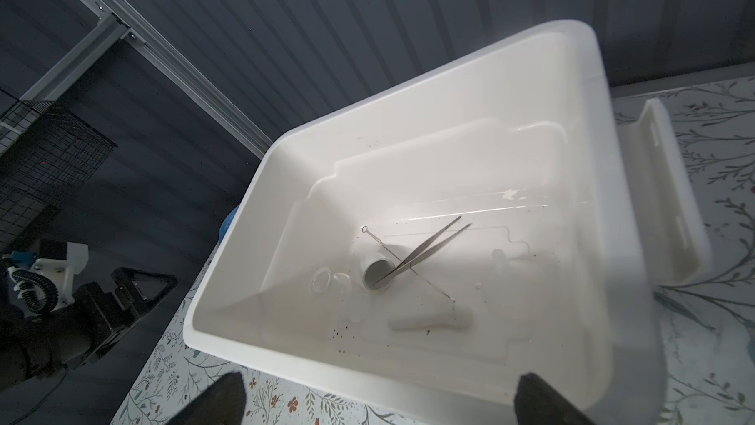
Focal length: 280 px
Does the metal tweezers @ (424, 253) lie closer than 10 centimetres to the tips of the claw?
No
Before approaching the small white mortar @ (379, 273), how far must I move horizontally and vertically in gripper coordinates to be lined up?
Right by 0.2 centimetres; down by 11.9 centimetres
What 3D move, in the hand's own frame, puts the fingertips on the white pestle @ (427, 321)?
Right by 5.7 centimetres; down by 14.4 centimetres; forward by 17.8 centimetres
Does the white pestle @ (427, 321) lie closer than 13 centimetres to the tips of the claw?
No
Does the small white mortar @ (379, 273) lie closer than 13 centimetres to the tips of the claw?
No
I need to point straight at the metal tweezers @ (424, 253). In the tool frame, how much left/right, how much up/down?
Right by 6.1 centimetres; down by 10.3 centimetres
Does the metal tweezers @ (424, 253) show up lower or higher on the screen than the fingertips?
Higher
